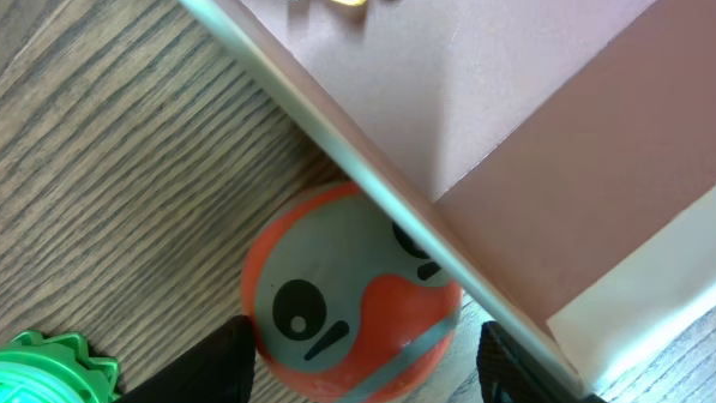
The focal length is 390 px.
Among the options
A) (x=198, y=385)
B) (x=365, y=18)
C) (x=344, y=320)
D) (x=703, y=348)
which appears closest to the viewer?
(x=198, y=385)

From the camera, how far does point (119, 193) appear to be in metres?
0.13

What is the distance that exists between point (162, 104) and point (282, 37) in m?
0.04

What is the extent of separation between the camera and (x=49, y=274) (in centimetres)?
13.8

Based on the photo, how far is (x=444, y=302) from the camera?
9.4cm

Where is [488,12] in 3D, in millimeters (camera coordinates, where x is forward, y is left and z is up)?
(117, -40, 58)

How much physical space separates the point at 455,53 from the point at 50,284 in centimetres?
15.8

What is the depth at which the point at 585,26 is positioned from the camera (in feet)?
0.39

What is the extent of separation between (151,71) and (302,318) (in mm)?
91

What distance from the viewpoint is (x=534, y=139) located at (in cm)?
11.3

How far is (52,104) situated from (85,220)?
0.04 meters

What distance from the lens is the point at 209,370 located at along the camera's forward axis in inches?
2.78

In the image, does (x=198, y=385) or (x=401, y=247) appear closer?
(x=198, y=385)

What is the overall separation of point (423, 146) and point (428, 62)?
0.086ft

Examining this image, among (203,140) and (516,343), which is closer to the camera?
(516,343)

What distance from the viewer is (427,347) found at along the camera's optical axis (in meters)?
0.09

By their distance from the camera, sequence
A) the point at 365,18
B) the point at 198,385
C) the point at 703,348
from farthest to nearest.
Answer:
the point at 703,348
the point at 365,18
the point at 198,385

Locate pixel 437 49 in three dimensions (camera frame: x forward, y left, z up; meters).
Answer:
(0.120, -0.025, 0.047)

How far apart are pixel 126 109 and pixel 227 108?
32 millimetres

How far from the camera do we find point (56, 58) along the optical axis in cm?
12.2

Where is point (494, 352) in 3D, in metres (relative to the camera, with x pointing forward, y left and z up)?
(0.082, -0.029, -0.032)

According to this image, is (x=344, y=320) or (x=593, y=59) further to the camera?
(x=593, y=59)

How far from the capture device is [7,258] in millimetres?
136
